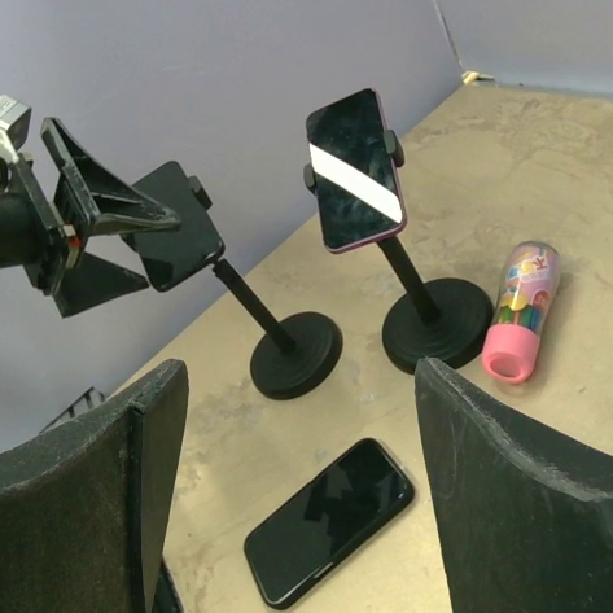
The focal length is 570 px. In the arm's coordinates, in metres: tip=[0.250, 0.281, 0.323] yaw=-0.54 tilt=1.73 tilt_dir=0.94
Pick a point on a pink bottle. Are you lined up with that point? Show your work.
Pink bottle: at (532, 268)
Where the gripper would land, going straight down: below the image
Gap right in the image ≈ 0.082 m
Gap up in the image ≈ 0.289 m
Image right, in the arm's axes = (cos(yaw), sin(yaw)) = (cos(-0.54), sin(-0.54)) = (0.858, -0.514)
Image up, in the arm's axes = (-sin(yaw), cos(yaw)) = (0.514, 0.858)
Move = gap right × image right + gap up × image up = 0.082 × (0.858, -0.514) + 0.289 × (0.514, 0.858) = (0.219, 0.206) m
Target = tip + move = (0.250, 0.281) + (0.219, 0.206) = (0.469, 0.487) m
Length of the move = √(0.219² + 0.206²) = 0.301 m
Lined up (within 0.02 m)? 0.301 ≥ 0.02, so no
